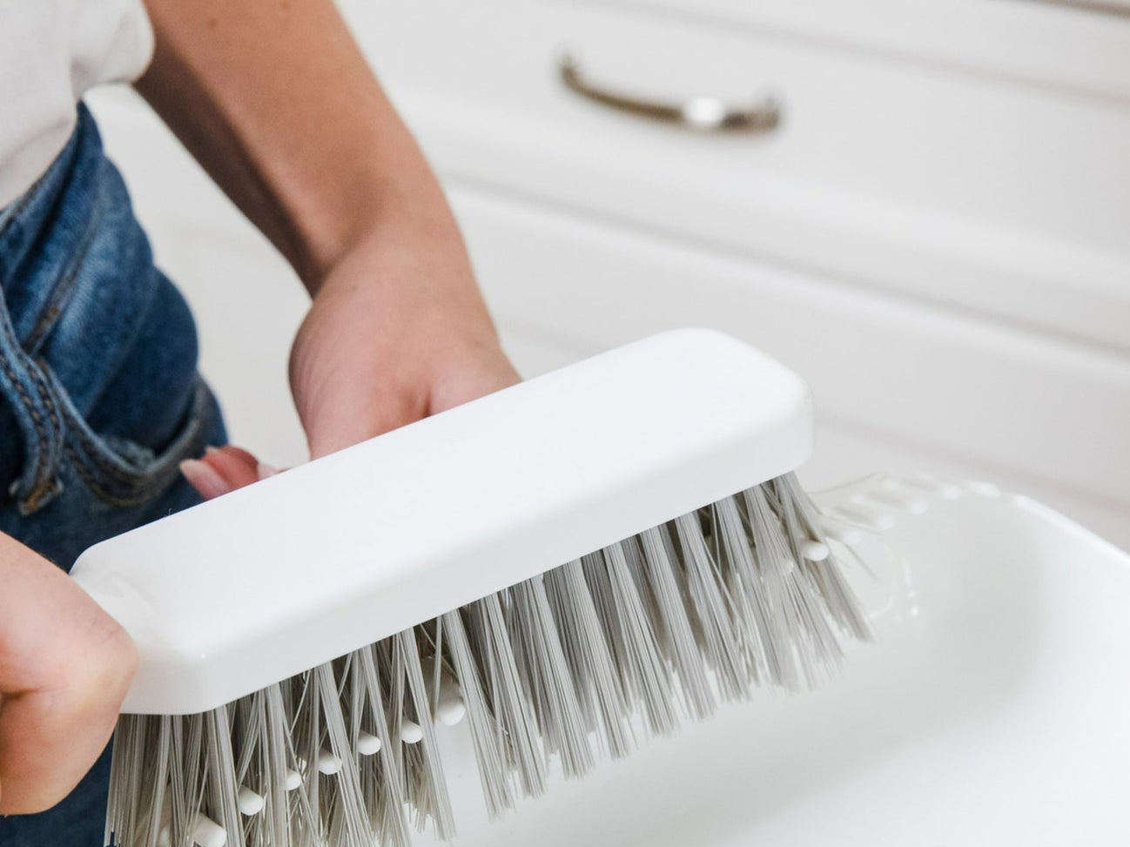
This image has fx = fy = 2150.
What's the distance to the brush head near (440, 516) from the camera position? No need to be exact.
Estimated at 45 cm.
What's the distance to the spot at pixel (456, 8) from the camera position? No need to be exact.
Estimated at 104 cm.
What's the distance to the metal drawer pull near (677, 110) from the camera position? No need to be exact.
Estimated at 98 cm.
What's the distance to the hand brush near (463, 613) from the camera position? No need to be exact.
Estimated at 49 cm.
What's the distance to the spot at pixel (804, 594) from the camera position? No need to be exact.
Estimated at 51 cm.
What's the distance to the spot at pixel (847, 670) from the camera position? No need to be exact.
Estimated at 54 cm.
